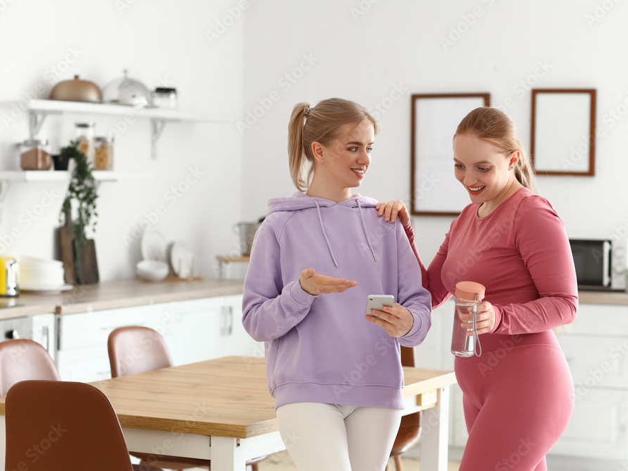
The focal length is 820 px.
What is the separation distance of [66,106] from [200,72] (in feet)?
4.25

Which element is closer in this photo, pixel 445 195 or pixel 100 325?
pixel 100 325

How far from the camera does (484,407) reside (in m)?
1.80

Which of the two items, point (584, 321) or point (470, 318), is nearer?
point (470, 318)

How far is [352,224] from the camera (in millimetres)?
1775

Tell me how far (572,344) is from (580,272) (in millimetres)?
366

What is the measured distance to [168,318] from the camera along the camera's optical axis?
3.83 m

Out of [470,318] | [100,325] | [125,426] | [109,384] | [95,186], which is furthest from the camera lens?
[95,186]

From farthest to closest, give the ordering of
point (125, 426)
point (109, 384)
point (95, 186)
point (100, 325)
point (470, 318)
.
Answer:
point (95, 186), point (100, 325), point (109, 384), point (125, 426), point (470, 318)

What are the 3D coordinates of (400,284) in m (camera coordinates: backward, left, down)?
(-1.78, -0.19, 0.11)

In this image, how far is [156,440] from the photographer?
201cm

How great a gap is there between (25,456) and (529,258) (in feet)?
4.09

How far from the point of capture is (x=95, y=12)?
163 inches

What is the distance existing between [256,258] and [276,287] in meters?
0.08

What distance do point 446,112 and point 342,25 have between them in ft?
2.77

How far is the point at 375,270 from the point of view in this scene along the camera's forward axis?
1743 millimetres

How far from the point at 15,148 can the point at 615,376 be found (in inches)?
120

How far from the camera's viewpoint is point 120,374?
2749mm

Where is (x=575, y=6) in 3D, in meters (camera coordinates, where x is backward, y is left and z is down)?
(-4.39, -1.41, -1.23)

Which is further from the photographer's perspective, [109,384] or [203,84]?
[203,84]

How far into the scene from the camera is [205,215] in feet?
16.2

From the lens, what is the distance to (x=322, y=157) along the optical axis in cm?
178

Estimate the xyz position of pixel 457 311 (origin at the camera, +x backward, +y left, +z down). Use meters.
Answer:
(-1.76, -0.31, 0.16)
